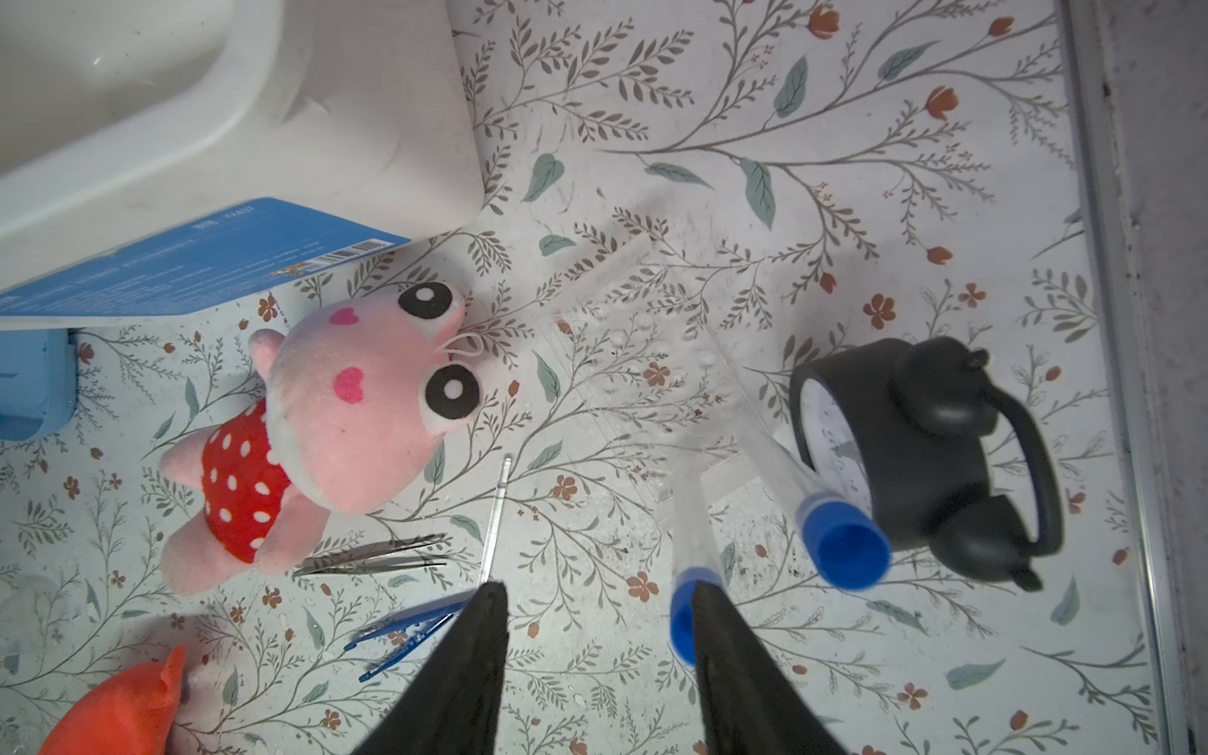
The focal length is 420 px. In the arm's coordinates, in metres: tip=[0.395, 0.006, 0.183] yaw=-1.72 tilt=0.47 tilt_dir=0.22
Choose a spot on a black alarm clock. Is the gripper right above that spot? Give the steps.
Black alarm clock: at (895, 407)
Going straight down, the gripper lands at: (645, 444)
Gap right in the image ≈ 0.102 m
Gap up in the image ≈ 0.033 m
Image right, in the arm's axes = (cos(yaw), sin(yaw)) = (cos(-1.72), sin(-1.72)) = (-0.149, -0.989)
Image up, in the arm's axes = (-sin(yaw), cos(yaw)) = (0.989, -0.149)
Move = gap right * image right + gap up * image up = 0.102 * (-0.149, -0.989) + 0.033 * (0.989, -0.149) = (0.017, -0.106) m
Target = tip + move = (0.395, 0.006) + (0.017, -0.106) = (0.412, -0.100) m
Distance to move = sqrt(0.017^2 + (-0.106)^2) = 0.107 m
Lined up (within 0.02 m)? 0.107 >= 0.02, so no
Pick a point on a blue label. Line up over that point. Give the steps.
Blue label: at (228, 255)
Going straight down, the gripper lands at: (645, 444)
Gap right in the image ≈ -0.200 m
Gap up in the image ≈ 0.099 m
Image right, in the arm's axes = (cos(yaw), sin(yaw)) = (cos(-1.72), sin(-1.72)) = (-0.149, -0.989)
Image up, in the arm's axes = (-sin(yaw), cos(yaw)) = (0.989, -0.149)
Move = gap right * image right + gap up * image up = -0.200 * (-0.149, -0.989) + 0.099 * (0.989, -0.149) = (0.128, 0.183) m
Target = tip + move = (0.395, 0.006) + (0.128, 0.183) = (0.523, 0.189) m
Distance to move = sqrt(0.128^2 + 0.183^2) = 0.223 m
Lined up before moving (within 0.02 m)? 0.223 >= 0.02, so no
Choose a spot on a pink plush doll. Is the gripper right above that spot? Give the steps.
Pink plush doll: at (371, 391)
Going straight down, the gripper lands at: (645, 444)
Gap right in the image ≈ -0.128 m
Gap up in the image ≈ 0.036 m
Image right, in the arm's axes = (cos(yaw), sin(yaw)) = (cos(-1.72), sin(-1.72)) = (-0.149, -0.989)
Image up, in the arm's axes = (-sin(yaw), cos(yaw)) = (0.989, -0.149)
Move = gap right * image right + gap up * image up = -0.128 * (-0.149, -0.989) + 0.036 * (0.989, -0.149) = (0.055, 0.121) m
Target = tip + move = (0.395, 0.006) + (0.055, 0.121) = (0.450, 0.127) m
Distance to move = sqrt(0.055^2 + 0.121^2) = 0.133 m
Lined up (within 0.02 m)? 0.133 >= 0.02, so no
